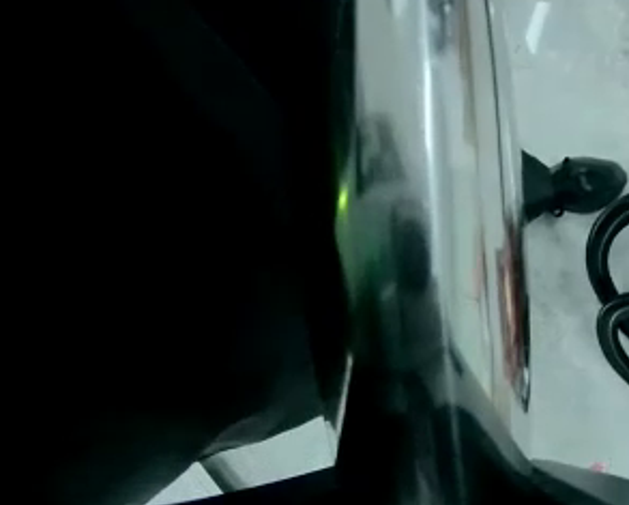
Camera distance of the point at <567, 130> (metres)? 0.51m
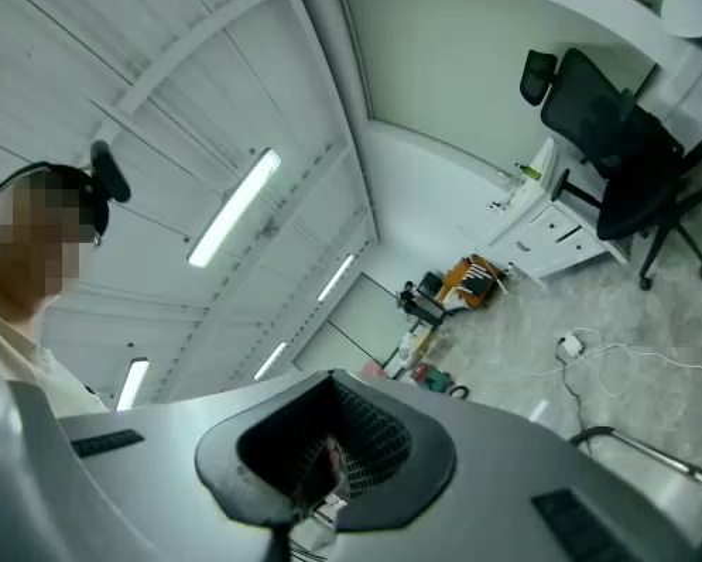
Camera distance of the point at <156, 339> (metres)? 1.93m
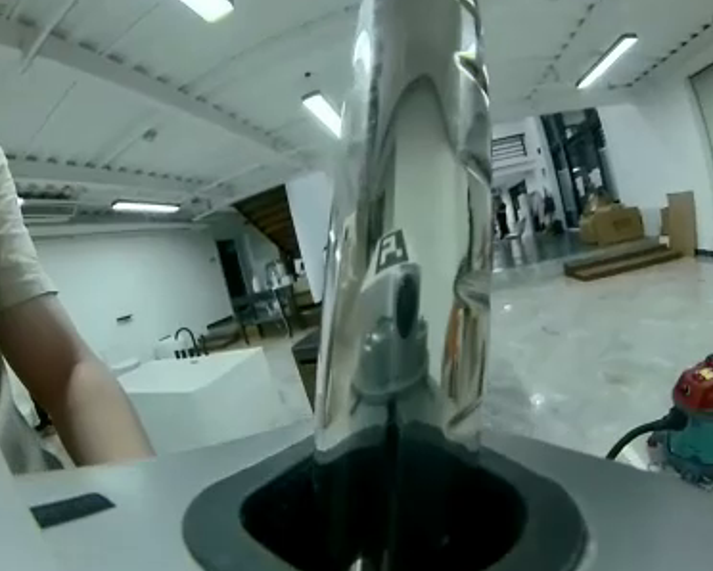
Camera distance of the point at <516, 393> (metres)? 1.64m
